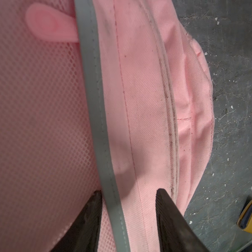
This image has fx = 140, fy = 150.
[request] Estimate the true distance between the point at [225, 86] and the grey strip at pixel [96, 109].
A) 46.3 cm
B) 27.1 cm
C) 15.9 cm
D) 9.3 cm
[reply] B
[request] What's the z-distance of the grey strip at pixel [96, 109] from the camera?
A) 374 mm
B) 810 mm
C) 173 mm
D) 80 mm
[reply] D
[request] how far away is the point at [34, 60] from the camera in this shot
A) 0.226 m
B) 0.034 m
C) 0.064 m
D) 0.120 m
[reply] C
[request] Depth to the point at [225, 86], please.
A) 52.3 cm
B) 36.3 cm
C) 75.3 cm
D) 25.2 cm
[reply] D
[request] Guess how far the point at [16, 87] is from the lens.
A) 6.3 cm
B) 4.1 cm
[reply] A
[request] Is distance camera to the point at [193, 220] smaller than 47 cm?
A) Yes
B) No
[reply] A
